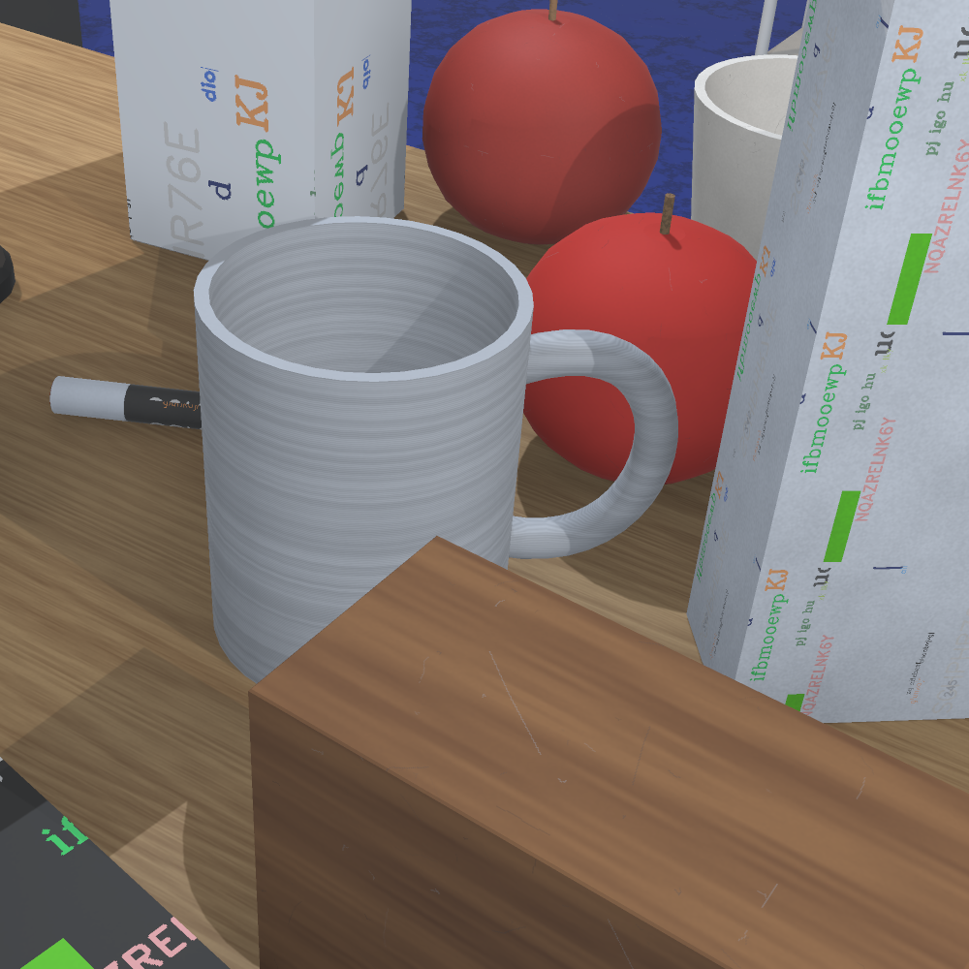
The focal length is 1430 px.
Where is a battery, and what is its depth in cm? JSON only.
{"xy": [126, 402], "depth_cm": 39.4}
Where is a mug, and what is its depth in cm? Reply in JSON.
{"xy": [388, 441], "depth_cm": 27.4}
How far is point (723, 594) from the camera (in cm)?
31.8
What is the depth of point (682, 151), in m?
2.25
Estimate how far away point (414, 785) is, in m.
0.20
